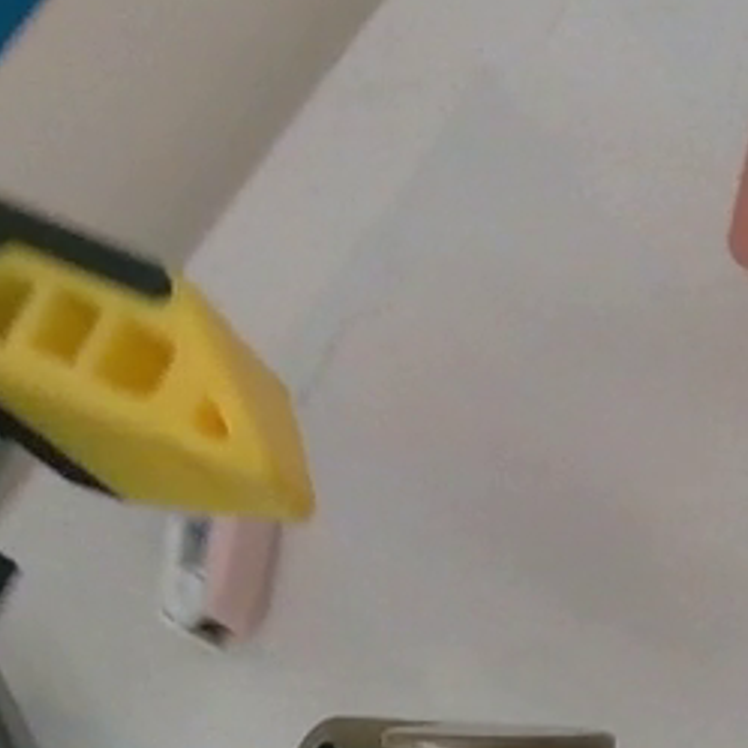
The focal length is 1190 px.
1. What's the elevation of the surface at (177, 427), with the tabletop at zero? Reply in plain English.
Its height is 7.4 inches.
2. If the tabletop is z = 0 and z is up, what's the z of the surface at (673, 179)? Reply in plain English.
It's 0.0 inches up.
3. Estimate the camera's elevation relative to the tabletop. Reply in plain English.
It's 10.3 inches up.
